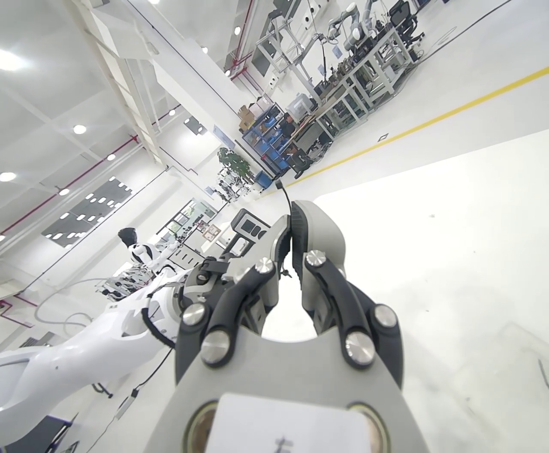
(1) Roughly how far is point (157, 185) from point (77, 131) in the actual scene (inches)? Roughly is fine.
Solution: About 84 in.
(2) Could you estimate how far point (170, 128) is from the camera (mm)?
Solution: About 6347 mm.
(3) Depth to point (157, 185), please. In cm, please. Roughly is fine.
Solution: About 637 cm.
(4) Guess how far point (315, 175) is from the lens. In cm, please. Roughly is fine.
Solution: About 349 cm.
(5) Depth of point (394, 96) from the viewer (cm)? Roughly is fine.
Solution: About 325 cm.
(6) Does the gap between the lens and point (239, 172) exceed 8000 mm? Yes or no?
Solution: No.
